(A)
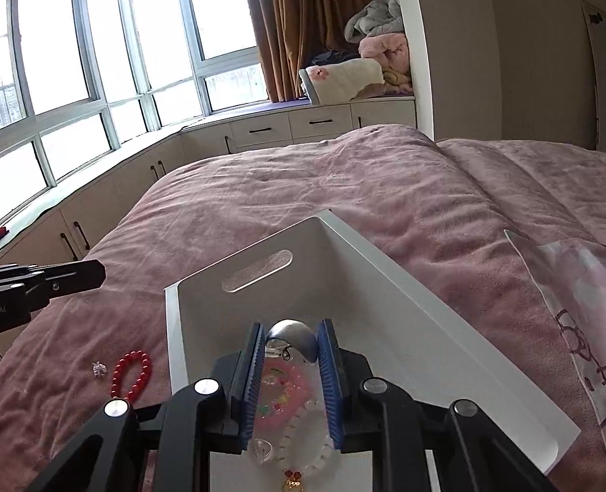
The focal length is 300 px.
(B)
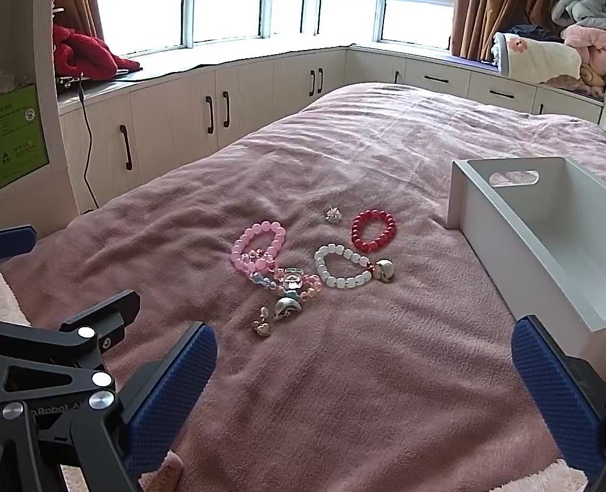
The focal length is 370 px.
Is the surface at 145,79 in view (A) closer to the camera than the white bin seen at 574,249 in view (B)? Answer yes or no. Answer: no
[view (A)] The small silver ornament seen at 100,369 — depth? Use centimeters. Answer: 28.6
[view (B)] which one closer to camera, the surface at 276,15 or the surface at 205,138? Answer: surface at 205,138
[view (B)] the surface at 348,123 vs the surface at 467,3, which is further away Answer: surface at 467,3
